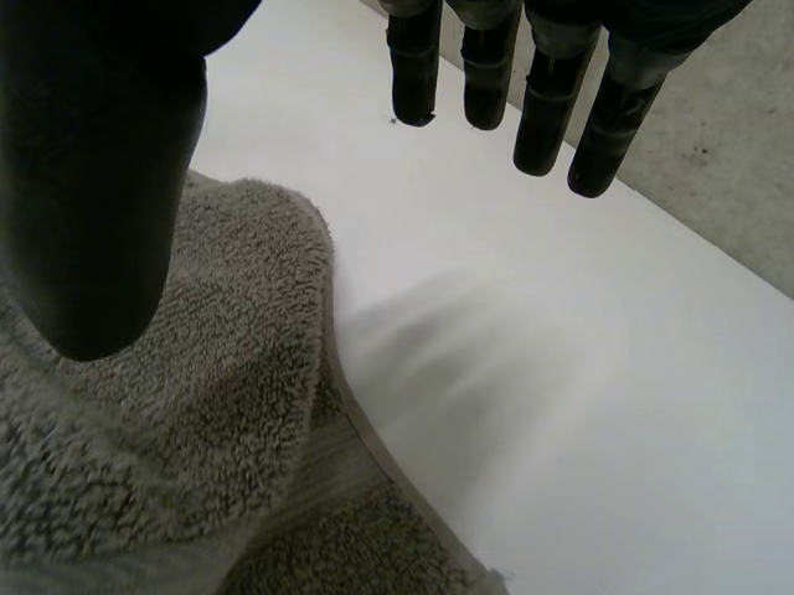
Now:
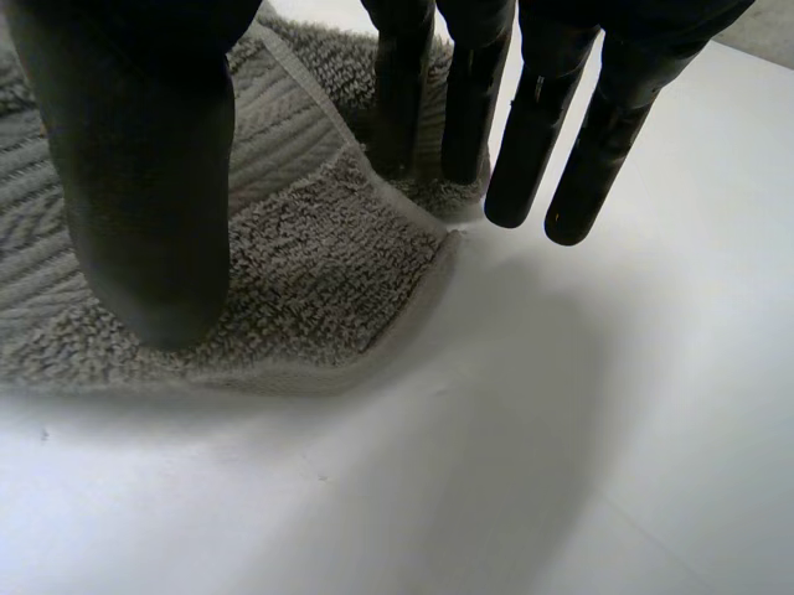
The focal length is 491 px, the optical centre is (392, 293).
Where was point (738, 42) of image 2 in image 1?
[675, 211]
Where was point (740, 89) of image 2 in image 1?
[673, 258]
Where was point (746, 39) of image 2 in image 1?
[681, 210]
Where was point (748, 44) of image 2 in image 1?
[682, 214]
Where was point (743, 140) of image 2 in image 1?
[672, 309]
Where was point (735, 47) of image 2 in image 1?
[672, 214]
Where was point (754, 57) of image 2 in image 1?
[686, 228]
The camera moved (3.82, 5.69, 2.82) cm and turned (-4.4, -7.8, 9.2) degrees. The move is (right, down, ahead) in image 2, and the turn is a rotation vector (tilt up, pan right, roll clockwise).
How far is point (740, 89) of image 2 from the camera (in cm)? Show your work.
Same point in image 1: (673, 258)
Lens distortion: small
Corrected for the turn = (673, 258) rotated by (4.4, 7.8, -9.2) degrees = (760, 160)
Parallax in y = 160 - 89 = 71 px
Pixels from centre = 160 - 293 = -133 px
Depth = (focal length · move down - pixels from centre · move ahead) / parallax = (491 · 5.69 - (-133) · 2.82) / 71 = (2793.79 - (-375.06)) / 71 = 3168.85 / 71 = 44.6 cm
